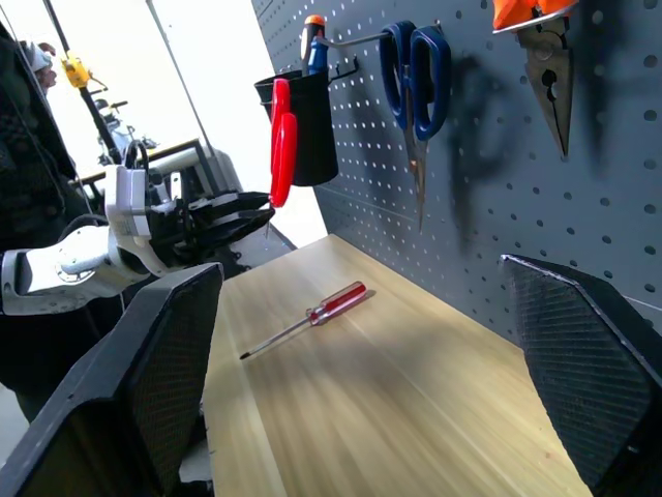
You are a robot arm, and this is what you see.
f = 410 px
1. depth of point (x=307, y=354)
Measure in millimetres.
491 mm
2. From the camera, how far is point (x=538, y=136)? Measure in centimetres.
25.4 cm
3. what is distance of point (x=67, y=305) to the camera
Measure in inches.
16.2 in
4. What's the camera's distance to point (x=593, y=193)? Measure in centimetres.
23.6 cm
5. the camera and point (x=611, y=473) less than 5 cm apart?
No
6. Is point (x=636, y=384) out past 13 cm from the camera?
No
